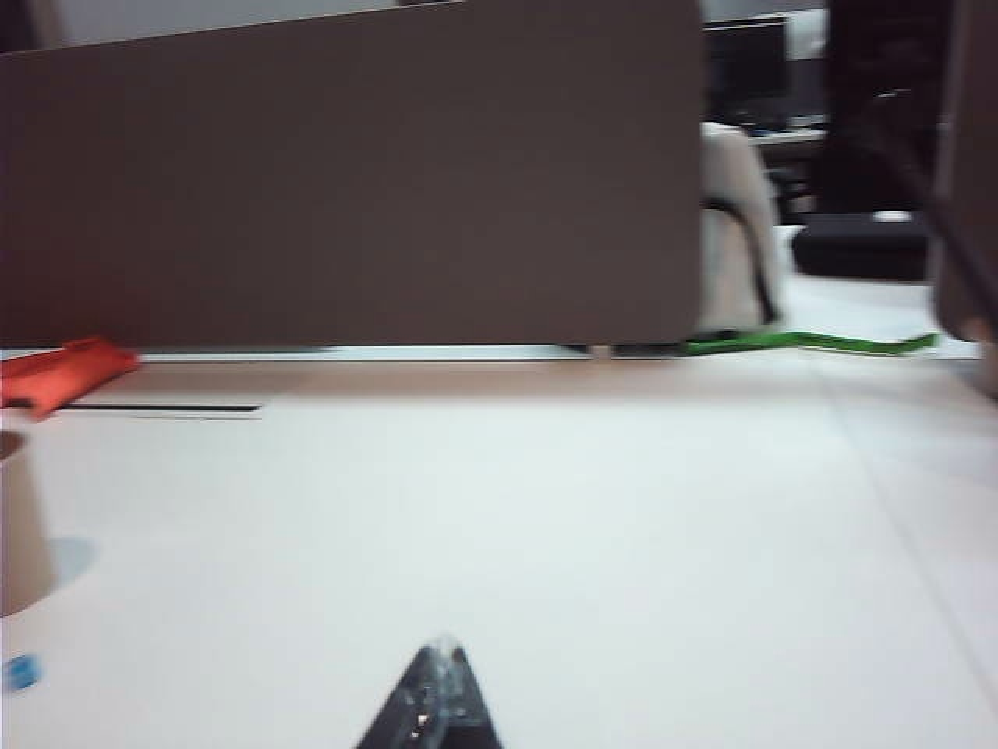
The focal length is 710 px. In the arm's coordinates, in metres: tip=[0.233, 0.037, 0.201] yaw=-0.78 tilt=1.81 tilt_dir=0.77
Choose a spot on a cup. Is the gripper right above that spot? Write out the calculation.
Cup: at (21, 531)
Going straight down, the gripper lands: below the image
Error right in the image ≈ -0.290 m
Error up in the image ≈ 0.279 m
Image right, in the arm's axes = (cos(yaw), sin(yaw)) = (cos(-0.78), sin(-0.78)) = (0.711, -0.703)
Image up, in the arm's axes = (-sin(yaw), cos(yaw)) = (0.703, 0.711)
Move = error right × image right + error up × image up = -0.290 × (0.711, -0.703) + 0.279 × (0.703, 0.711) = (-0.010, 0.402) m
Target = tip + move = (0.233, 0.037) + (-0.010, 0.402) = (0.223, 0.439) m
Distance to move = √((-0.010)² + 0.402²) = 0.402 m
Lined up (within 0.02 m)? 0.402 ≥ 0.02, so no
